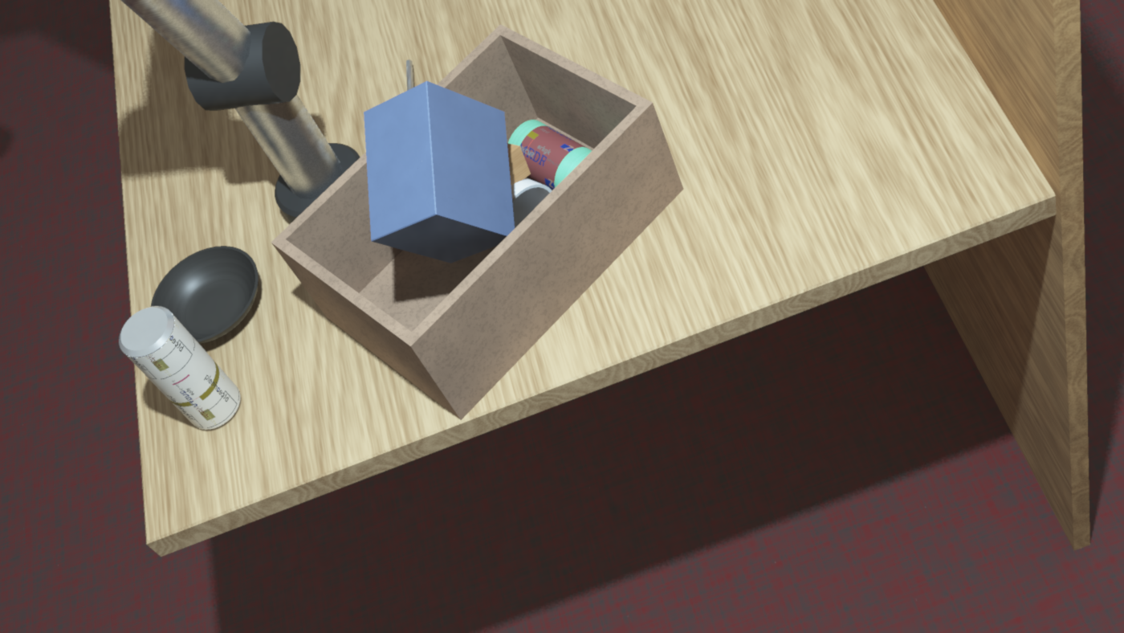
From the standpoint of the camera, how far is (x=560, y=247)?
127.7 cm

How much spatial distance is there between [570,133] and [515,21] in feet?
0.637

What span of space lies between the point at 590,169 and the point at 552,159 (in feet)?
0.375

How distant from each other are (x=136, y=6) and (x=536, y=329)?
432mm

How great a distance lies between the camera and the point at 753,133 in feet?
4.527

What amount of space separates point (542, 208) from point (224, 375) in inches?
13.65

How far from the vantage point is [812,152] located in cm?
134.6

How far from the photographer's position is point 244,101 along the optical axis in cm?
133.1

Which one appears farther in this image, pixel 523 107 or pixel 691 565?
pixel 691 565

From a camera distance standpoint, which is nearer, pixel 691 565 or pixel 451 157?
pixel 451 157

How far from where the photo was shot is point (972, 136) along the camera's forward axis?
1.304m

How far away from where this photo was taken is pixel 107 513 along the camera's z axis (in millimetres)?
2233

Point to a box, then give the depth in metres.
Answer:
(437, 173), 1.214 metres

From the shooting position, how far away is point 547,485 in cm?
203.2

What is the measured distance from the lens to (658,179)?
1.332 m

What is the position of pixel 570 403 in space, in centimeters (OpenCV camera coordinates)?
(1.2, 12.4, 209.9)

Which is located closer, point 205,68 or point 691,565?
point 205,68

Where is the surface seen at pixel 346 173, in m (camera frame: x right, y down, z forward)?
(-0.195, -0.130, 1.335)
